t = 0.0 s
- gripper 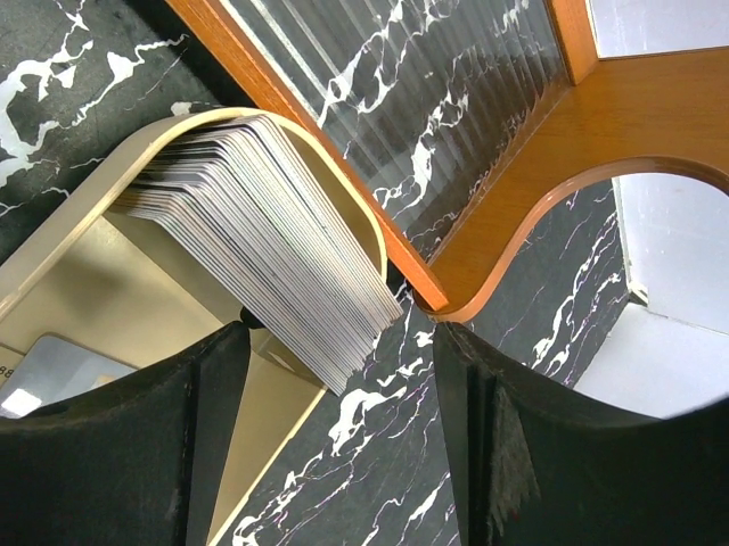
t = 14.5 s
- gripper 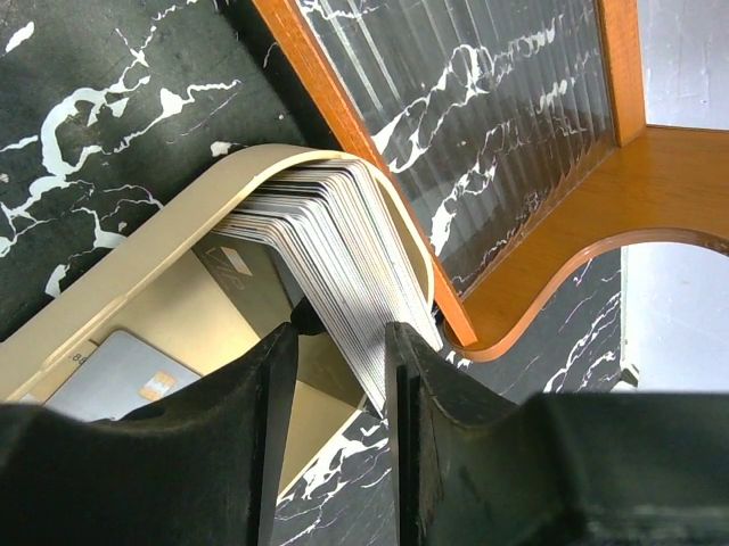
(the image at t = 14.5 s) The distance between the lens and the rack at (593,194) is 267 millimeters.
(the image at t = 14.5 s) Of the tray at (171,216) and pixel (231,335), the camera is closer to the tray at (171,216).
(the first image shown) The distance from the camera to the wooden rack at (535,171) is 249 millimeters.
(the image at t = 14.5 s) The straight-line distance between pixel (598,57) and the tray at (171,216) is 260 millimeters.
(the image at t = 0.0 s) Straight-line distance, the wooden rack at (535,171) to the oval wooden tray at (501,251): 55 millimeters.
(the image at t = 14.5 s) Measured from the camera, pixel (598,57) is 261 millimeters away.
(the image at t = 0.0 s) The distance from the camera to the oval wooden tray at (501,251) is 231 millimeters.
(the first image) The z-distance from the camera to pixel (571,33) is 259 millimeters.
